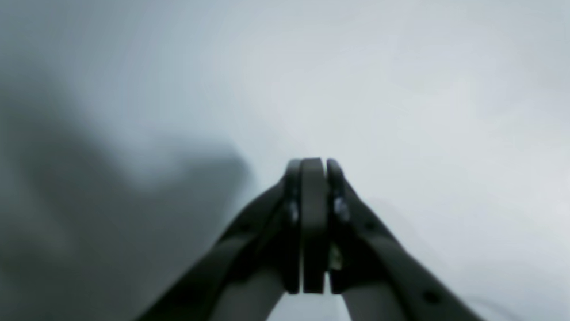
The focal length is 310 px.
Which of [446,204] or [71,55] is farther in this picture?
[71,55]

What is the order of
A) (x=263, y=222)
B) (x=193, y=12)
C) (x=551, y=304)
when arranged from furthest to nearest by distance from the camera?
(x=193, y=12) → (x=551, y=304) → (x=263, y=222)

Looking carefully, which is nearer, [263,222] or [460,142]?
[263,222]

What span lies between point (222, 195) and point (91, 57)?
132mm

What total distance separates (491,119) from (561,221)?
0.059 metres

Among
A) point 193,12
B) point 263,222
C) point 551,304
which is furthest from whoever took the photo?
point 193,12

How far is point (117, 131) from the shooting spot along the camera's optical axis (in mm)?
220

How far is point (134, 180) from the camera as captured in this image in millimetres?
216

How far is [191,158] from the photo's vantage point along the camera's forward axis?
0.679 feet

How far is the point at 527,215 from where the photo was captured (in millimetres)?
143

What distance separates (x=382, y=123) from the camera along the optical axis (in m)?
0.169

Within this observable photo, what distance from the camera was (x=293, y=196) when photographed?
9.5 centimetres

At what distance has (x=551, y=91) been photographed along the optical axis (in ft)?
0.467

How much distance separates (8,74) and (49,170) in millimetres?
73

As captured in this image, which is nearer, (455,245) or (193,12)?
(455,245)

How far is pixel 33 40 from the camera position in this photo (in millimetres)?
234

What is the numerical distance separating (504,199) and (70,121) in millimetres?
271

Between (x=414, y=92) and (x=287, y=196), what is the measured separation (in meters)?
0.108

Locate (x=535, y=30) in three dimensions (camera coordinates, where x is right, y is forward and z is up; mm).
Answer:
(122, 146, 63)

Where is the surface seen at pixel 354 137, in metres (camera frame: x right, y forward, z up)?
(0.039, 0.174, 0.013)

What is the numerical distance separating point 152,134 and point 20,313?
161 mm

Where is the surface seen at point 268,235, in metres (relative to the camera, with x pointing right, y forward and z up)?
(-0.004, 0.082, -0.020)

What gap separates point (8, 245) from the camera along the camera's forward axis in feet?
0.741
